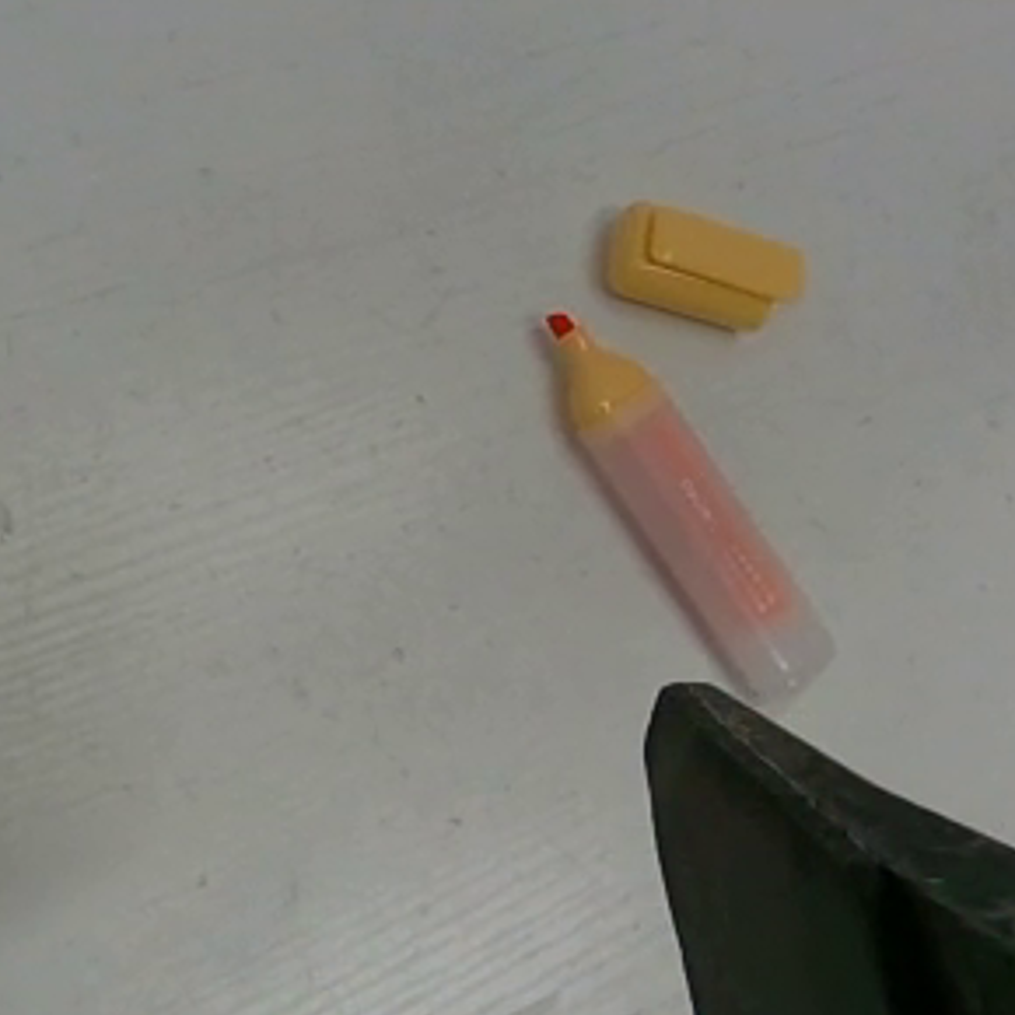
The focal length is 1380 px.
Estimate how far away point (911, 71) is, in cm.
37.4
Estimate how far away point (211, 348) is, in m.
0.302
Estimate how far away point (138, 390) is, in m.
0.295
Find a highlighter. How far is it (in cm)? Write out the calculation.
Position in the image: (729, 575)
Opposite edges: (551, 316), (801, 684)
Apparent size = √((801 − 551)² + (684 − 316)²) = 445 px
Physical size ≈ 10.4 cm
Distance from the camera = focal length × physical size / apparent size = 1380 × 10.4 / 445 = 32.3 cm
